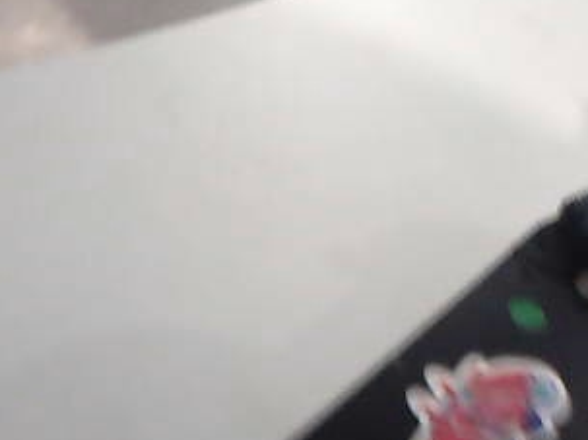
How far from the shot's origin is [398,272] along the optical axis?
28.0 centimetres

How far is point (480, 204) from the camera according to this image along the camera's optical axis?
0.311 m

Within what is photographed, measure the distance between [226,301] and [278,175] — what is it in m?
0.056

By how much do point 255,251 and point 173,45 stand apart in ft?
0.309

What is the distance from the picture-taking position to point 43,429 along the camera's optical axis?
21.6 centimetres

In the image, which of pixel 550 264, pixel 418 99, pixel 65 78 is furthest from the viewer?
pixel 418 99

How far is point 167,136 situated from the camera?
0.292 metres

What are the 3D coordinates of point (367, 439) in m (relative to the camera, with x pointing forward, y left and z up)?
(0.206, -0.017, -0.052)

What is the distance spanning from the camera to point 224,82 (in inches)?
12.45

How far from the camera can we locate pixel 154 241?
262 millimetres

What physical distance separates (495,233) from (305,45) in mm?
105

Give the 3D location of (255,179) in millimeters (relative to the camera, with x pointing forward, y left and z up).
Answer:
(290, 13, 13)

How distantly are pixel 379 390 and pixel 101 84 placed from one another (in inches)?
5.80

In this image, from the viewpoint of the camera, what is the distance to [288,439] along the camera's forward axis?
0.232 metres

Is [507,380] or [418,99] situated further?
[418,99]

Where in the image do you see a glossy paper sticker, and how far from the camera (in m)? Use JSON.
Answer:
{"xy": [488, 425], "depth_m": 0.217}

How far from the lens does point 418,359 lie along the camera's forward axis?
0.226 meters

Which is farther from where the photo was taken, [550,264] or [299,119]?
[299,119]
